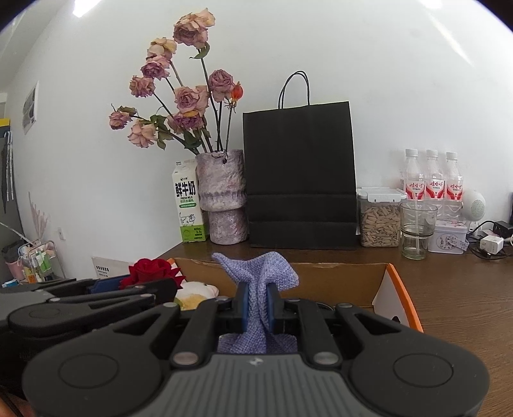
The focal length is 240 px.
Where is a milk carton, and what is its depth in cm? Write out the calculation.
Location: (193, 219)
Endpoints: (183, 161), (196, 241)
Span in the image = √((196 − 183)² + (241 − 161)²) = 81 px
Physical span ≈ 22.9 cm
Depth = focal length × physical span ÷ span in the image = 240 × 22.9 ÷ 81 = 67.9 cm
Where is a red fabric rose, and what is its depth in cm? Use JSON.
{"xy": [145, 269], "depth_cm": 19.0}
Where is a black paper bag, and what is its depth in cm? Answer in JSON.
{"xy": [298, 151], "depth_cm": 49.3}
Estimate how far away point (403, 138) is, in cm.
48.4
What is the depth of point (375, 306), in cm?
28.3
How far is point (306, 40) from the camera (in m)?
0.475
